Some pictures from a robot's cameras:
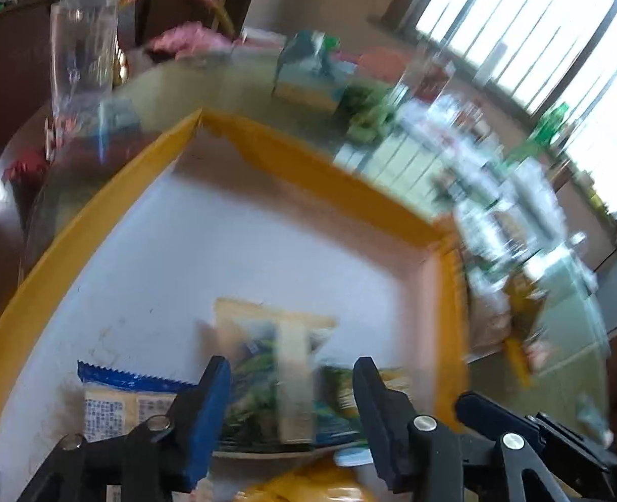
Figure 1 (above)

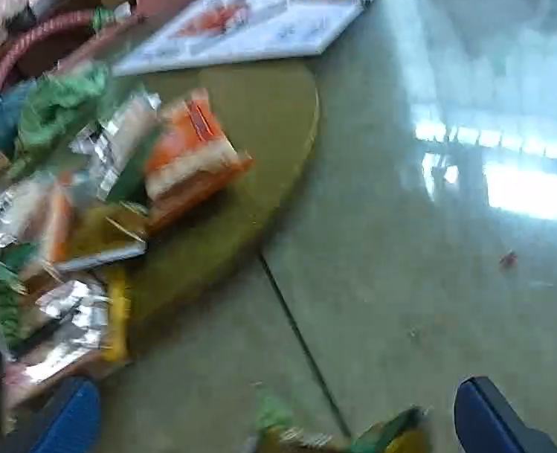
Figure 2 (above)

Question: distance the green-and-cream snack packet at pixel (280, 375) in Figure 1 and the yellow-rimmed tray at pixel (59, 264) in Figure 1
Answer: 11.7 centimetres

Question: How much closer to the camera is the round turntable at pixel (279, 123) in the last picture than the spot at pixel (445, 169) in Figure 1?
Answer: 9.0 centimetres

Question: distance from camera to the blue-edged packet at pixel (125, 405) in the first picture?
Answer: 10.0 centimetres

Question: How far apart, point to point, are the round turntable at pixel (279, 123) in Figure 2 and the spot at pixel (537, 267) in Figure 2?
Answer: 19.2 centimetres

